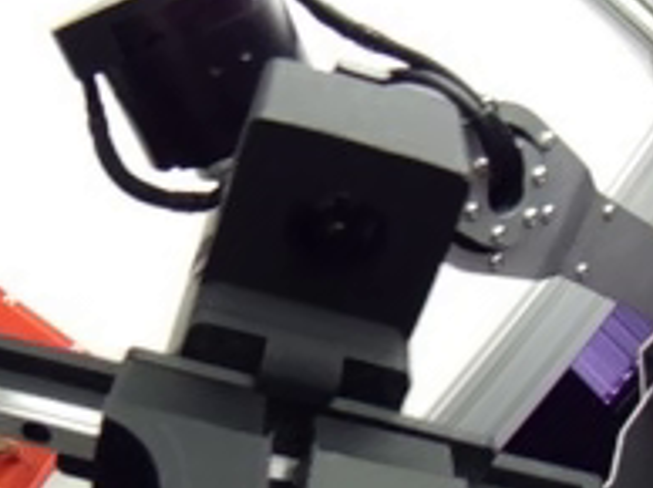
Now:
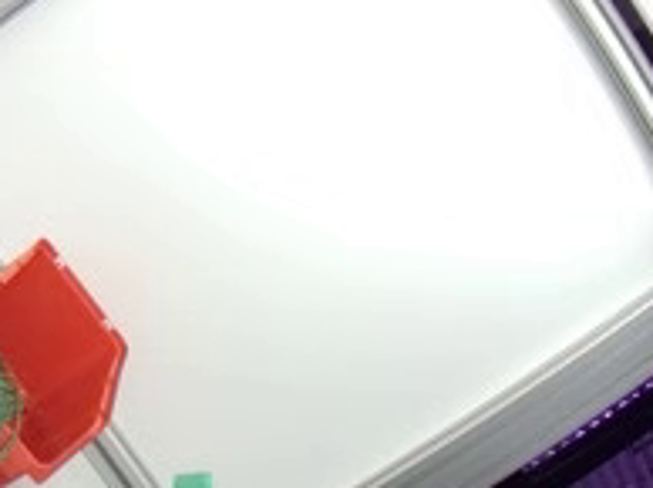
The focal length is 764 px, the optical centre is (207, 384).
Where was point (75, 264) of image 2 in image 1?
[30, 299]
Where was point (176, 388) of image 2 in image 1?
hidden
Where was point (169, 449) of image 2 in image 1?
hidden
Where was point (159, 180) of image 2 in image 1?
[95, 191]
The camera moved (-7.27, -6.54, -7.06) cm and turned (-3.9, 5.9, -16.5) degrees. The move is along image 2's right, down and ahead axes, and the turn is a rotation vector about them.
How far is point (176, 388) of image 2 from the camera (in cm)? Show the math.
In image 1: hidden, so can't triangulate
Estimated depth ~ 87.1 cm
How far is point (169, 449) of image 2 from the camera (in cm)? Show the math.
In image 1: hidden, so can't triangulate
Estimated depth ~ 88.7 cm
